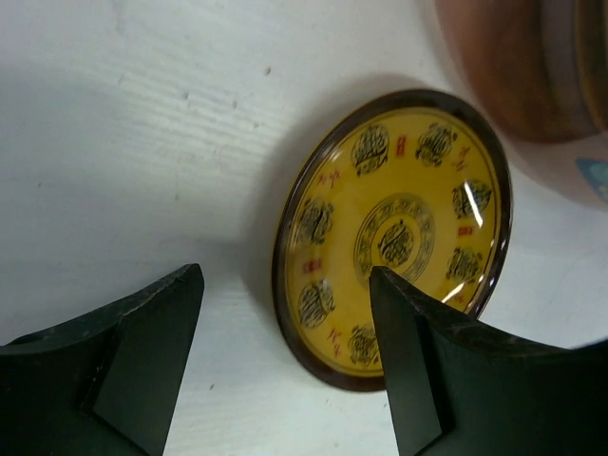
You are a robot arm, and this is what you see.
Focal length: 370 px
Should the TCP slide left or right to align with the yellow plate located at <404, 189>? Right, no doubt.
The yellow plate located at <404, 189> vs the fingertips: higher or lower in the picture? The yellow plate located at <404, 189> is higher in the picture.
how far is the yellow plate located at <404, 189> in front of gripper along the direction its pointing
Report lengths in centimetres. The yellow plate located at <404, 189>: 5.4 centimetres.
